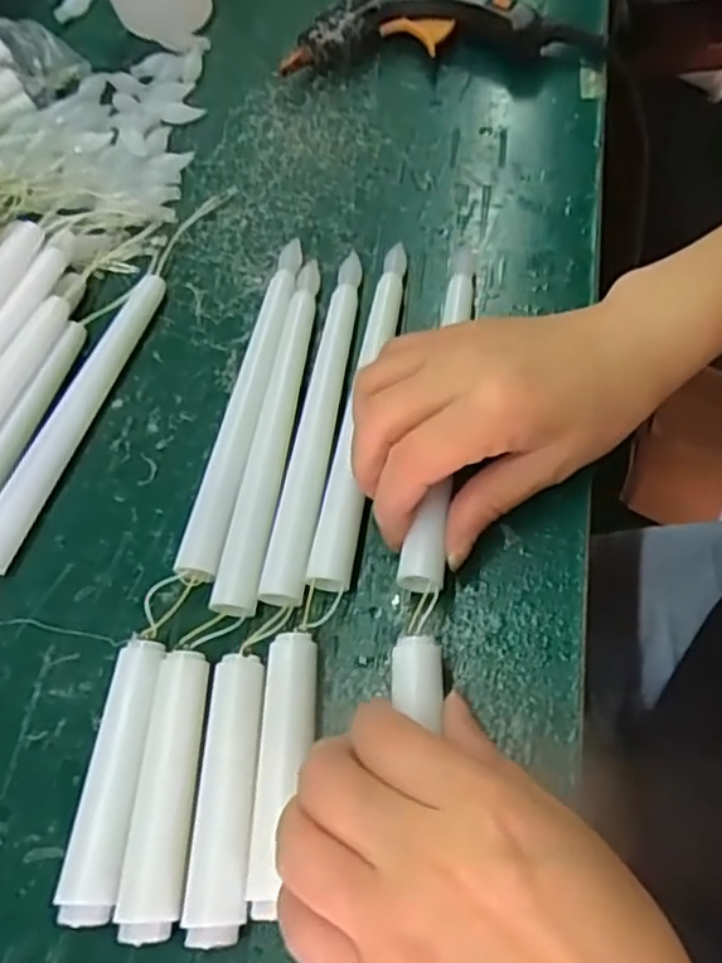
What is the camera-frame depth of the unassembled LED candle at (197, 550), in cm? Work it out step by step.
Edges: (280, 253), (110, 922)
Real span across the view ~ 27.0 cm
Apparent span = sqrt((280 - 110)**2 + (922 - 253)**2) = 690 px
Focal length ~ 740 px
Depth = focal length * real span / apparent span = 740 * 27.0 / 690 = 29.0 cm
